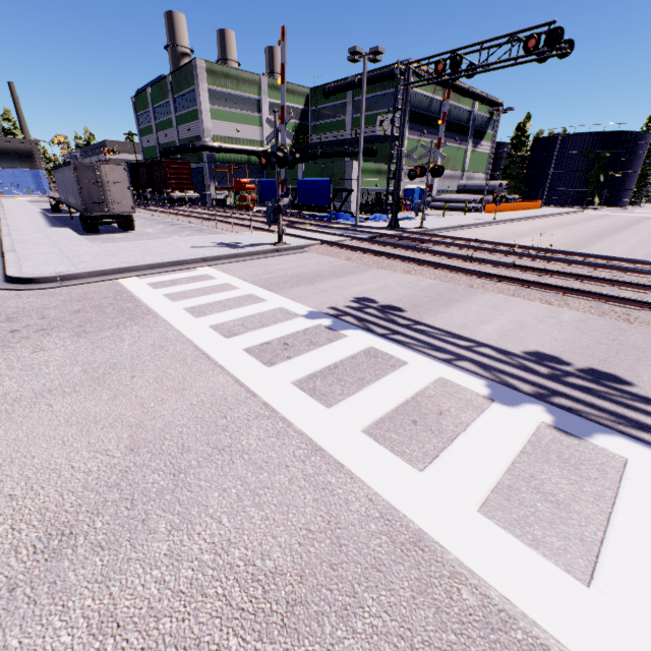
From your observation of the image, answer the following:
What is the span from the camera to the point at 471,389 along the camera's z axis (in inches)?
188

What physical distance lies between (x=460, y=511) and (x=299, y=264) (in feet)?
33.6

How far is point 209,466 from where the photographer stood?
3377 mm

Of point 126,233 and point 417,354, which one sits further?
point 126,233

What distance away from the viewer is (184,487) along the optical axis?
3133 millimetres

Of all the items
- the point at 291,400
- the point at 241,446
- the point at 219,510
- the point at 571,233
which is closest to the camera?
the point at 219,510

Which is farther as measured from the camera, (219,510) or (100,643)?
(219,510)

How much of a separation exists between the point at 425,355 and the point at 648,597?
3.70m

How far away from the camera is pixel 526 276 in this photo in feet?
35.4

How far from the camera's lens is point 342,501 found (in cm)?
302

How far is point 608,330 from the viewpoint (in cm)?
691

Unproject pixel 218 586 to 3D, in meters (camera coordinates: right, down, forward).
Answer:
(-0.78, 1.90, 2.37)

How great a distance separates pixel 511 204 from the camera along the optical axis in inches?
1601

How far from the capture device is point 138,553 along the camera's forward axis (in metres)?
2.57

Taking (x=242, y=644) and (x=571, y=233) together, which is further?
(x=571, y=233)

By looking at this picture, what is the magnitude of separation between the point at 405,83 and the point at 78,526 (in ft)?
73.9

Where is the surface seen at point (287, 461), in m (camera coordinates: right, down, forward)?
(-0.41, 1.44, 3.46)

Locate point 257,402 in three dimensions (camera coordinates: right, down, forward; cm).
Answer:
(-91, 104, 439)

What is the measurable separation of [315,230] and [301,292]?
1067 cm

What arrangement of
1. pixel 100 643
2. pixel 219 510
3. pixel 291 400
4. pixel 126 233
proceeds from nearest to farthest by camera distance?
pixel 100 643
pixel 219 510
pixel 291 400
pixel 126 233

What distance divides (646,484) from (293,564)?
3.55m

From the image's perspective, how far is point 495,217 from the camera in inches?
1265

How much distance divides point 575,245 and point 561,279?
9.82 m
